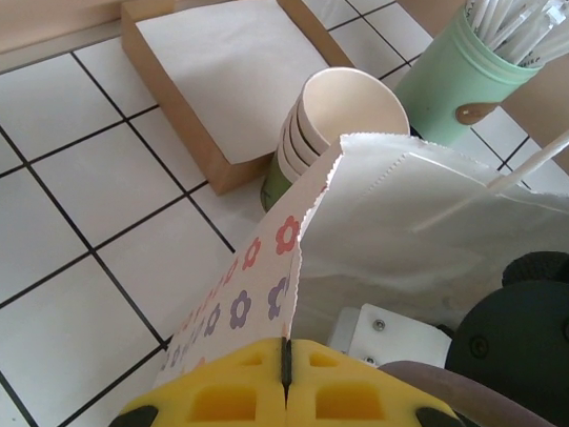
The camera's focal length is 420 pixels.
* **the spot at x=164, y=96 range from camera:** 41.4 centimeters.
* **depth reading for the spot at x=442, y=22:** 69.3 centimeters.
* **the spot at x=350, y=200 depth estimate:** 16.6 centimeters.
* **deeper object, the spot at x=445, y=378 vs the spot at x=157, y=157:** The spot at x=157, y=157.
